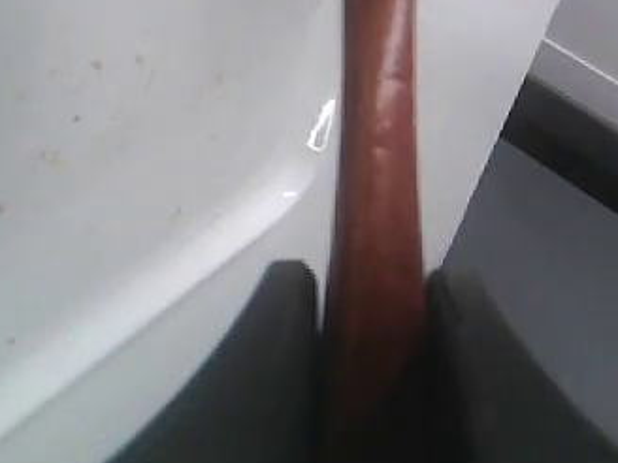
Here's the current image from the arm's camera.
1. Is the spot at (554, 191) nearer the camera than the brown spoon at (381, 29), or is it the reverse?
The brown spoon at (381, 29) is closest.
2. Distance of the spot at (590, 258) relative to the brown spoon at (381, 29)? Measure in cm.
approx 104.9 cm
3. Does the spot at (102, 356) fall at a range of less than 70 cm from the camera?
Yes
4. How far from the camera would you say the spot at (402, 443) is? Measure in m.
0.102 m from the camera.
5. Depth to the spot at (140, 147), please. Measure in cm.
The camera is 28.0 cm from the spot at (140, 147).
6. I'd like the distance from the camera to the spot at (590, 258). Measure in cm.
Estimated at 109.2 cm.
